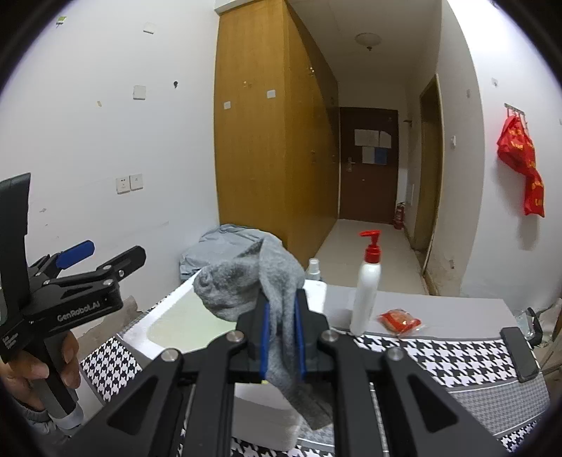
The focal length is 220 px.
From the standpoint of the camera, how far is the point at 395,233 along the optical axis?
3.081 m

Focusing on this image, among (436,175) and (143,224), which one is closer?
(143,224)

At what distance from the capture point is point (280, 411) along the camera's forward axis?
11.4 centimetres

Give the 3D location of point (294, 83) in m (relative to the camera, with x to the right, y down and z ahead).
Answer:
(0.094, -1.156, 1.298)

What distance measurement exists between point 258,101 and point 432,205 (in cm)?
228.7

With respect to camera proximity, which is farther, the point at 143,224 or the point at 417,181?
the point at 417,181

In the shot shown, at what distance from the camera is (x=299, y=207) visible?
173.8 cm

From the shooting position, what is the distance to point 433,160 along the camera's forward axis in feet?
6.578

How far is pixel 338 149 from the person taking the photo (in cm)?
335.5

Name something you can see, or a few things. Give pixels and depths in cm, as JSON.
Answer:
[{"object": "white foam box", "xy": [267, 414], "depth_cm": 12.1}, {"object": "red packet", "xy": [398, 320], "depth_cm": 36.3}, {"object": "grey table", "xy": [439, 316], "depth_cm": 37.4}, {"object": "grey sock", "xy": [252, 284], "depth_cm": 13.0}, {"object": "small spray bottle", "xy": [313, 268], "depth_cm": 40.1}]

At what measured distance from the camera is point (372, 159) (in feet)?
10.849

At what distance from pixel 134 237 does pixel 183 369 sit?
1.228 m

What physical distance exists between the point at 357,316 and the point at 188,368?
1.145 feet

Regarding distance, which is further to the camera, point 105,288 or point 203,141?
point 203,141

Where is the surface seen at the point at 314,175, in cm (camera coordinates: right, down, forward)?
(33.4, -63.4, 208.1)

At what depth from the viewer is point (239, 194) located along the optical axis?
5.172ft

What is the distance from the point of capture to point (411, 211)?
2743mm

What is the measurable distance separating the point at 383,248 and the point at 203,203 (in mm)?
2232
